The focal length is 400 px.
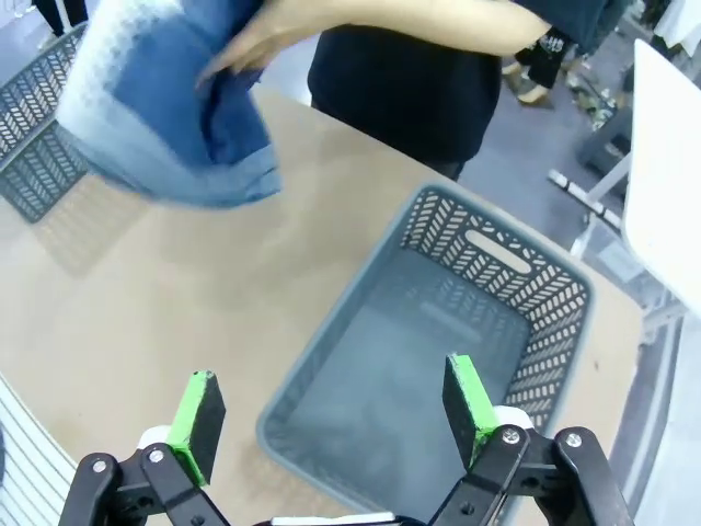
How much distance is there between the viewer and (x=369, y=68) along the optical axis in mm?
568

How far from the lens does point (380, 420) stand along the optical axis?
16.01 inches

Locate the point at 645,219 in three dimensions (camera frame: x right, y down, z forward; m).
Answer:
(0.558, -0.101, 0.603)

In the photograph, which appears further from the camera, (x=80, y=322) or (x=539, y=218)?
(x=539, y=218)

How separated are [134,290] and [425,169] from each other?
1.408 feet

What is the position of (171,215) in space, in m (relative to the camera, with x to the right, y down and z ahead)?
(-0.235, -0.076, 0.482)

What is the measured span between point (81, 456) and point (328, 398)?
0.981ft

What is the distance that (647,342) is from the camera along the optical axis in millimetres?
1376

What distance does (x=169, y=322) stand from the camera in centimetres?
42.5

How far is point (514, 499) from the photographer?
27.4 centimetres

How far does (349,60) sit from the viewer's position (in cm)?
57.6

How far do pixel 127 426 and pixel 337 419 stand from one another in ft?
0.77

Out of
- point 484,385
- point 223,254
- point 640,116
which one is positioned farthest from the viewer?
point 640,116

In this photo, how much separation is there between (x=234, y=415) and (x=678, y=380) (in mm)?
1877

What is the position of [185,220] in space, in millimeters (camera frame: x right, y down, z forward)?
(-213, -68, 482)

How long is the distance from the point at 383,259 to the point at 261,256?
15.4cm

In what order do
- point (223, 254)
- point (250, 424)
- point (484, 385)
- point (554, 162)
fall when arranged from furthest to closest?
point (554, 162)
point (223, 254)
point (484, 385)
point (250, 424)

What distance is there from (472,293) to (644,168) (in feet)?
1.89

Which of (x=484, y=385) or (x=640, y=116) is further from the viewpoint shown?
(x=640, y=116)

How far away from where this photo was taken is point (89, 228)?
1.508 ft

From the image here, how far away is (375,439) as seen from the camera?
39.7cm

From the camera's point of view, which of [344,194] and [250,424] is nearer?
[250,424]

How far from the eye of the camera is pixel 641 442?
1.26 m
